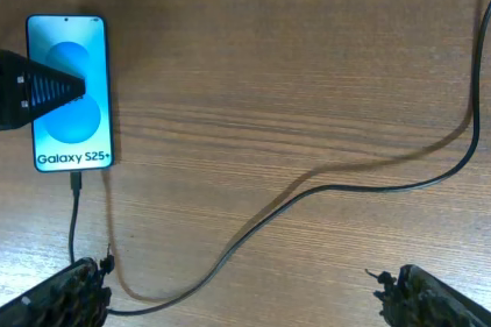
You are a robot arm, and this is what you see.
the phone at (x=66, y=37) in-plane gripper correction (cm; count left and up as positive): (+19.1, +0.9)
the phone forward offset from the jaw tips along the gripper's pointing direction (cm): 32.0
